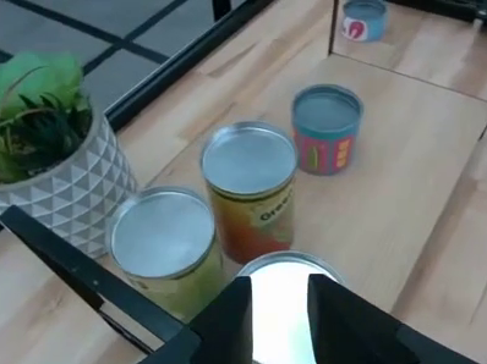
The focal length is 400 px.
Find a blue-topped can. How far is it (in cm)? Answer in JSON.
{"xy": [327, 105], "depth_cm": 36.8}
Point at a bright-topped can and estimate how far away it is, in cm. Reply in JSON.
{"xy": [280, 270], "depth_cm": 22.9}
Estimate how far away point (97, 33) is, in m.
2.293
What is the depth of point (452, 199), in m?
0.414
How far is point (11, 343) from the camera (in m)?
0.363
